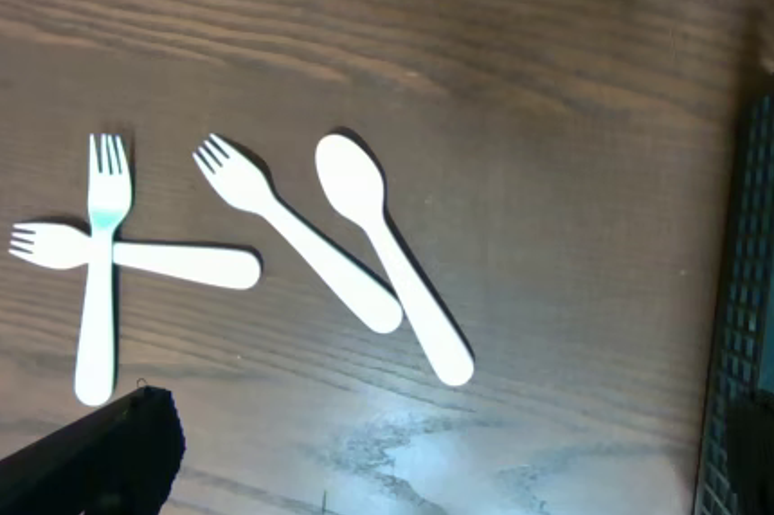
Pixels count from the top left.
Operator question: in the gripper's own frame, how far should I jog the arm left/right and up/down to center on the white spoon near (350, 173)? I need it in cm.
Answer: 5.5 centimetres to the left, 5.8 centimetres down.
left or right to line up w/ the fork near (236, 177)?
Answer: Left.
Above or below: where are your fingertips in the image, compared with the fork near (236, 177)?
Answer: Below.
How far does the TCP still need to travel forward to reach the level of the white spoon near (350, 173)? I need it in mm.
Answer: About 248 millimetres.
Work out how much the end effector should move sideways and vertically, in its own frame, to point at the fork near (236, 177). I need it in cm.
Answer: 12.3 centimetres to the left, 6.1 centimetres down.
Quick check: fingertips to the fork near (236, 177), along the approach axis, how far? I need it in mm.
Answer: About 250 millimetres.
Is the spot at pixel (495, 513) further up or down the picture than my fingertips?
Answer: Down.
